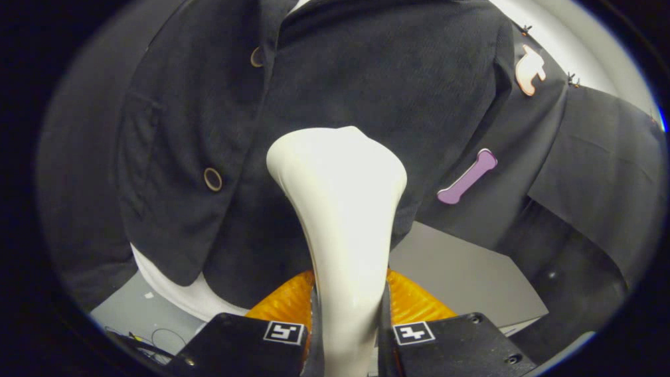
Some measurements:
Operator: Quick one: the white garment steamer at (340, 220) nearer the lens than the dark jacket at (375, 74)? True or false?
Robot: true
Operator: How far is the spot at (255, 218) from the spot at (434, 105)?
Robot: 183 millimetres
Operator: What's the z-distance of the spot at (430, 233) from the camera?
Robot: 433 millimetres
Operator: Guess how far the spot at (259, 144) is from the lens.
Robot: 151 millimetres
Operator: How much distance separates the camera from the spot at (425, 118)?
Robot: 145 millimetres
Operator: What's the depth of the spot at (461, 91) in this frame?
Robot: 139 millimetres
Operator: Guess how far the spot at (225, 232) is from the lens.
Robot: 185 millimetres
